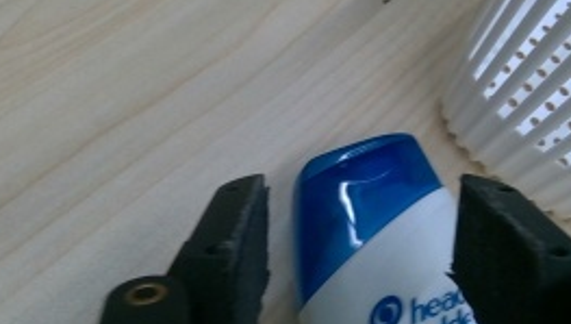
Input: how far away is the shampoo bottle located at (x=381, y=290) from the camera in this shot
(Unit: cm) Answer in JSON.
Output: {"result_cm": 11.8}
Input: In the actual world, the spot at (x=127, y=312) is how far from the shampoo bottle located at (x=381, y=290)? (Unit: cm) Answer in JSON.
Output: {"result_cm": 7.2}
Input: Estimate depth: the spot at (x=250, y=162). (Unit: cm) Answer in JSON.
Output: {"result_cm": 16.4}
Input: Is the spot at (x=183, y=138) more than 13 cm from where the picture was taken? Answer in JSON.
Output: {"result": true}
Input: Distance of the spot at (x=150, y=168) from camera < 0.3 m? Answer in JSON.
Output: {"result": true}
